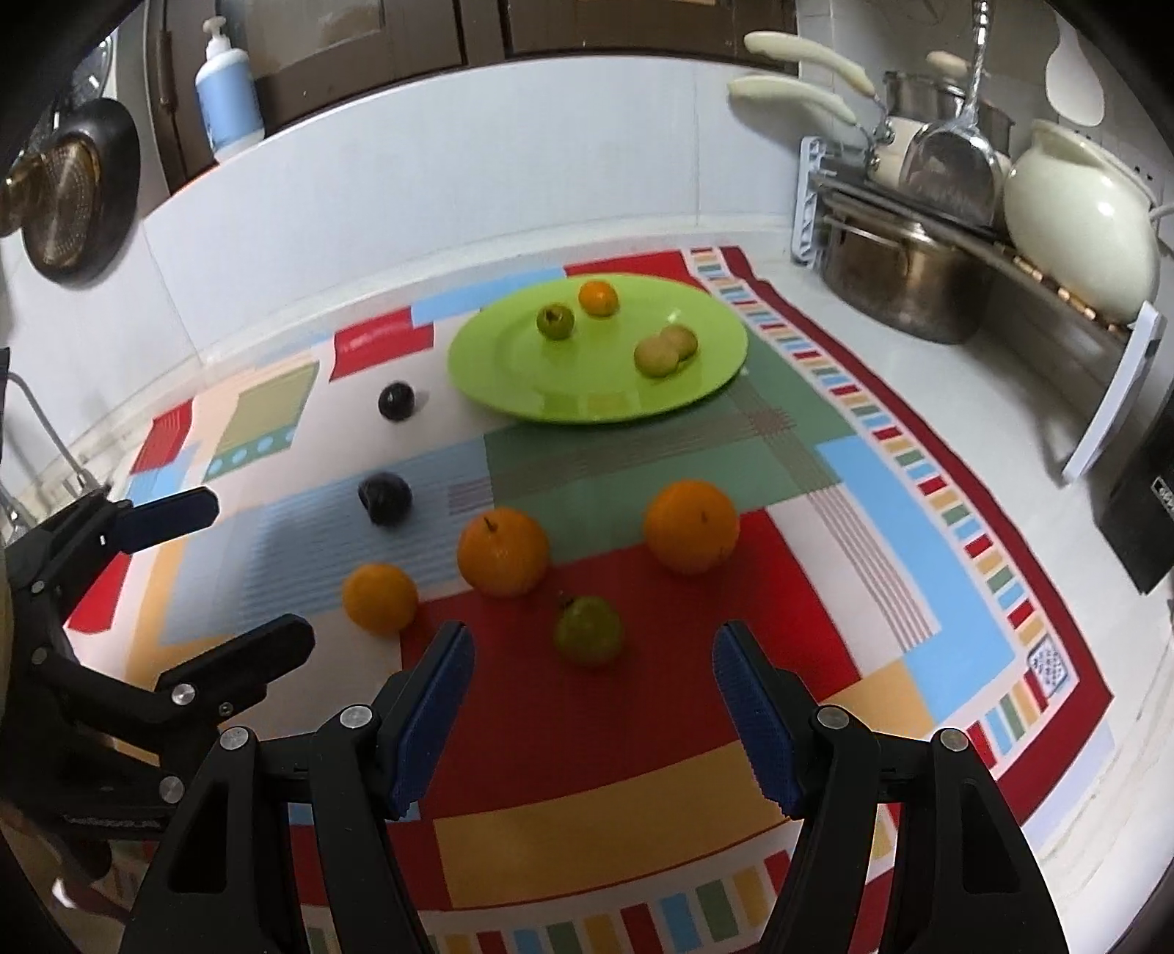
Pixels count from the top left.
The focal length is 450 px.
How wide does the green fruit at (589, 630) measure?
Answer:
Best guess: 0.027 m.
Guess how far the patchwork cloth at (866, 441) is from the lens.
Answer:
0.247 m, roughly.
Which has the lower depth value, the green fruit at (589, 630) or the rack at (806, 202)?
Answer:
The green fruit sits closer.
